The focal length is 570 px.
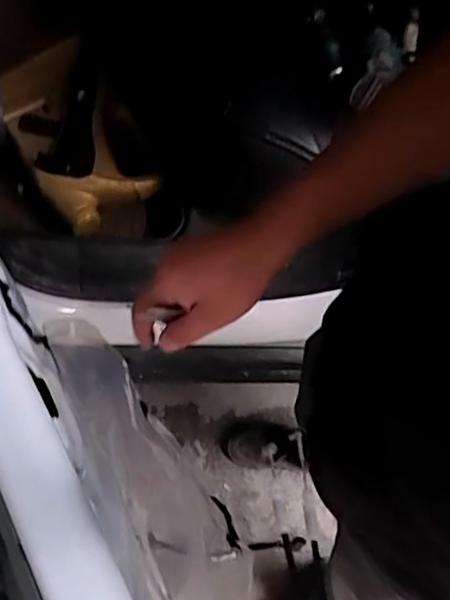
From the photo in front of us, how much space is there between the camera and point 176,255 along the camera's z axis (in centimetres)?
42.7

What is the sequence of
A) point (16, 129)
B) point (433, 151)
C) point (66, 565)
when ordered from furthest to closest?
point (16, 129) → point (433, 151) → point (66, 565)

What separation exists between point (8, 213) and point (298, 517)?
0.878 metres

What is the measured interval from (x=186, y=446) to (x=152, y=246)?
534 mm

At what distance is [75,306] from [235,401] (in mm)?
558

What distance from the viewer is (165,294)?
0.429m

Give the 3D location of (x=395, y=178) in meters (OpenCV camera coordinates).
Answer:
(0.110, -0.077, 0.410)

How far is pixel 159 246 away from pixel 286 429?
542mm

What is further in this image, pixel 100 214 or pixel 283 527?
pixel 283 527

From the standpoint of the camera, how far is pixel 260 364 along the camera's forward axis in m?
0.998

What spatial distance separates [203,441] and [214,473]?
7.6cm

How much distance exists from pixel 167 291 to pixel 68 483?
0.901ft

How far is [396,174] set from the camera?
408mm

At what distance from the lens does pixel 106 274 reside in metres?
0.913

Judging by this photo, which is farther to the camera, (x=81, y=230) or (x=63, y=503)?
(x=81, y=230)

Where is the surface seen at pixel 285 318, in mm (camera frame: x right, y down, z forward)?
(93, 34, 941)

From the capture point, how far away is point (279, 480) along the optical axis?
1273mm

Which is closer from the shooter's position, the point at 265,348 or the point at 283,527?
the point at 265,348

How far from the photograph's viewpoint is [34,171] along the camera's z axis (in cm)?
93.2

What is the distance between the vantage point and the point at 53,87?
1.064 meters

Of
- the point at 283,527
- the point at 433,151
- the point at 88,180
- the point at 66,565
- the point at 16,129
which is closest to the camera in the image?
the point at 66,565

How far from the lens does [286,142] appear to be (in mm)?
761

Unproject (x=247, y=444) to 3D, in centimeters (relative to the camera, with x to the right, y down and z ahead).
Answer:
(4.9, 32.7, 125.1)
